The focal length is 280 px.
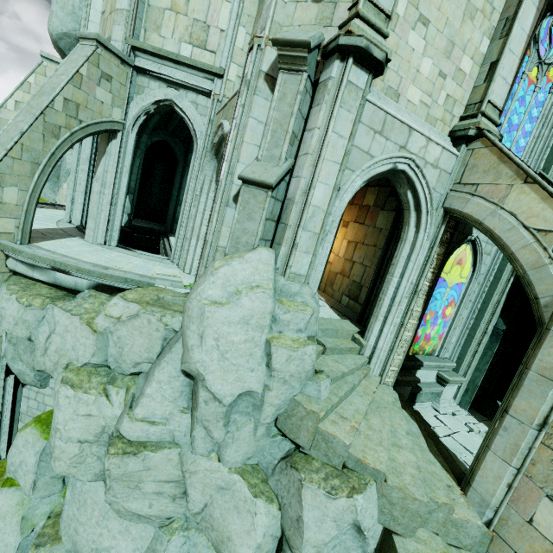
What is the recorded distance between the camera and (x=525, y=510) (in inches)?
198

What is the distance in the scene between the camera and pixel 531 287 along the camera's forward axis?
217 inches

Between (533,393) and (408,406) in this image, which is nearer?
(533,393)

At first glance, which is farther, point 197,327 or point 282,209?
point 282,209

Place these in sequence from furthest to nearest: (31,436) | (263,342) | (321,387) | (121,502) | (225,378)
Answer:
(31,436) > (121,502) > (321,387) > (263,342) > (225,378)

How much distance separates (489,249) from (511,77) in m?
5.03

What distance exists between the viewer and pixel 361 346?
833 centimetres

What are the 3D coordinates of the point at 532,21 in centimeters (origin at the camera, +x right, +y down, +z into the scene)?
(623, -620, 672)

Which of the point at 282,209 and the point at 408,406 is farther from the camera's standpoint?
the point at 408,406

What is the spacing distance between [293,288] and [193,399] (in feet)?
10.5

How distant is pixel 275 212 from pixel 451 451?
26.9ft

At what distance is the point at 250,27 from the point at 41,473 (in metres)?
15.0

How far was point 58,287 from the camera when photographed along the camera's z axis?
823 centimetres

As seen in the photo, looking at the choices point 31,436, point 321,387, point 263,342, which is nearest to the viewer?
point 263,342

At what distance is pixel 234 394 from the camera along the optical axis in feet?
16.7

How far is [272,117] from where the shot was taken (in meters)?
5.81

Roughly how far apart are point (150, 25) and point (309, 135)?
841 cm

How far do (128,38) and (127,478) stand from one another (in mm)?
12808

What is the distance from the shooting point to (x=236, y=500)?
5562mm

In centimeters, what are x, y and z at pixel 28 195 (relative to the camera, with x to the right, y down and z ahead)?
(-718, -234, 799)

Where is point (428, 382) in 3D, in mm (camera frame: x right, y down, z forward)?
(5412, 3777, 9867)

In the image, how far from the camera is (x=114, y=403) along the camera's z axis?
655cm

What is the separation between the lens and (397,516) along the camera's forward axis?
502cm
